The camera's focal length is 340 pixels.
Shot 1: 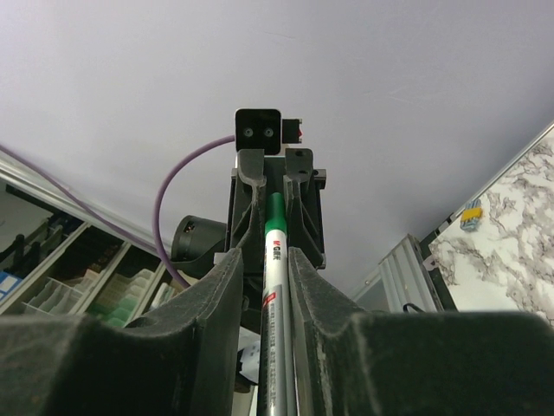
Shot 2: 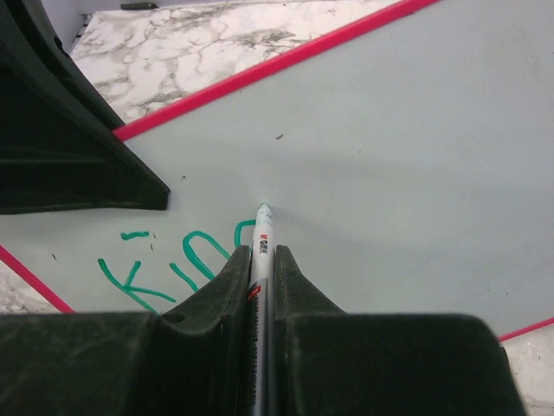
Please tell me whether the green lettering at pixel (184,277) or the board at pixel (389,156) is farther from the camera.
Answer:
the green lettering
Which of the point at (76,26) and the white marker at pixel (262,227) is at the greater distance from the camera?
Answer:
the point at (76,26)
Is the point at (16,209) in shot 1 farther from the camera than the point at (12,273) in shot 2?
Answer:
yes
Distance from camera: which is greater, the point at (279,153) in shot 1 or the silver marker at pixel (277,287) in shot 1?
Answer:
the point at (279,153) in shot 1
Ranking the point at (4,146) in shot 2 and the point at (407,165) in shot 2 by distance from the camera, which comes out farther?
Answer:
the point at (407,165) in shot 2
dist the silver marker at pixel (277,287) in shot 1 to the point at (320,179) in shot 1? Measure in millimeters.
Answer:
approximately 171 mm
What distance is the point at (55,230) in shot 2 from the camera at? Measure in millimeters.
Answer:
approximately 179 mm
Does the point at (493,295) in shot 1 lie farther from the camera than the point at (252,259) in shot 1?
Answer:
yes
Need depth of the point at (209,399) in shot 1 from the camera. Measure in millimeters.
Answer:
approximately 73 mm
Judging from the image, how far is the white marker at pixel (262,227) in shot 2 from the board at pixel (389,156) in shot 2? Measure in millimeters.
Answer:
approximately 74 mm
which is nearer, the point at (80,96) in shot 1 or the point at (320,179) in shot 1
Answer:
the point at (320,179) in shot 1
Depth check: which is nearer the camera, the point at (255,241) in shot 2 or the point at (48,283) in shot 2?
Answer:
the point at (255,241) in shot 2
